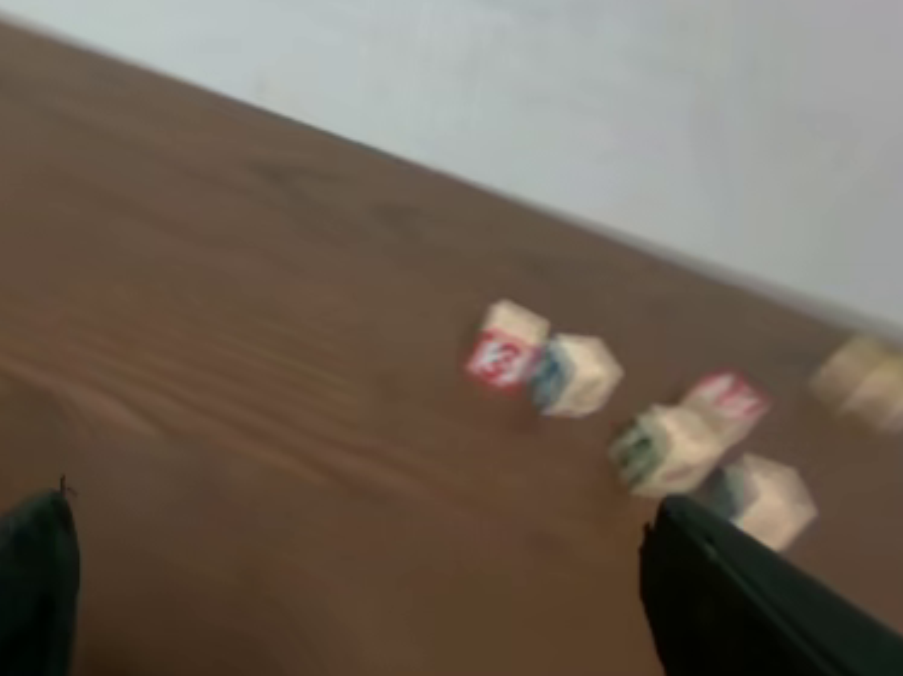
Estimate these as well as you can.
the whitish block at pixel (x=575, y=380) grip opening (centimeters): 4.4
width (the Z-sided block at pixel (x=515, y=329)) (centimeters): 3.1
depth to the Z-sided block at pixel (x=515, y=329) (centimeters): 41.0
